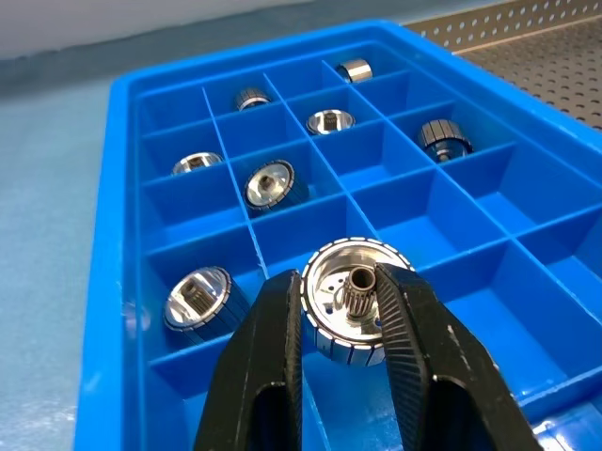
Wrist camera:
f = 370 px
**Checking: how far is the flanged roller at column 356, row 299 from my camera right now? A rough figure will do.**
11 centimeters

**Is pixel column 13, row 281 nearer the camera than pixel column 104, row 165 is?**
no

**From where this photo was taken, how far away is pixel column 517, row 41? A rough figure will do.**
42 centimeters

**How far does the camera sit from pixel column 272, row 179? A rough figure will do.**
20 centimeters

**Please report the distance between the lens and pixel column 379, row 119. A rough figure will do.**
22 centimeters

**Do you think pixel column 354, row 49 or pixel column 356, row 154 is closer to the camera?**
pixel column 356, row 154

